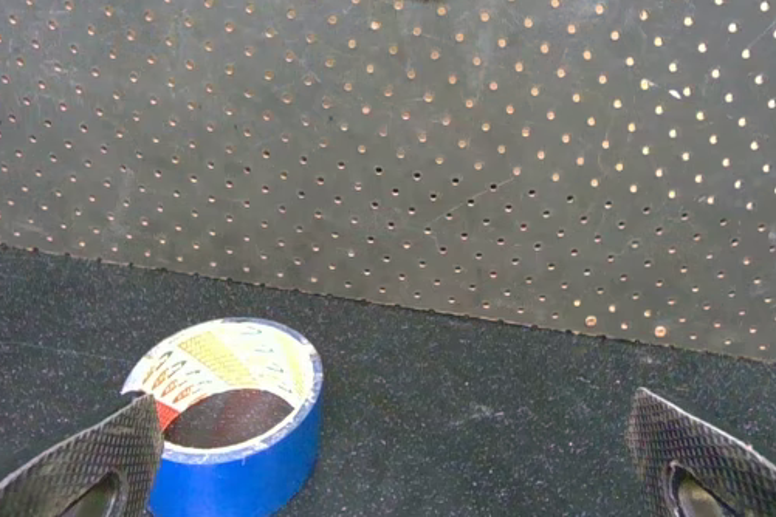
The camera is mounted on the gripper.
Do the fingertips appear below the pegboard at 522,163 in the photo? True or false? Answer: true
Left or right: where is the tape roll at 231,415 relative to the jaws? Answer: left
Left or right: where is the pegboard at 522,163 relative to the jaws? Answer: right
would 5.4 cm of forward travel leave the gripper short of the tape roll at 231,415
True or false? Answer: true
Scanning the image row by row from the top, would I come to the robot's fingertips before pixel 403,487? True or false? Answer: true
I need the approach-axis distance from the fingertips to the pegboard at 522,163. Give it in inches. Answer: 9.5
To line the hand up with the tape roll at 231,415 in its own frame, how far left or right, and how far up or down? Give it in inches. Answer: 3.7 left and 5.7 down
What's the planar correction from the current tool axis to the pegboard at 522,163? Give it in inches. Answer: 3.1 right and 1.4 down
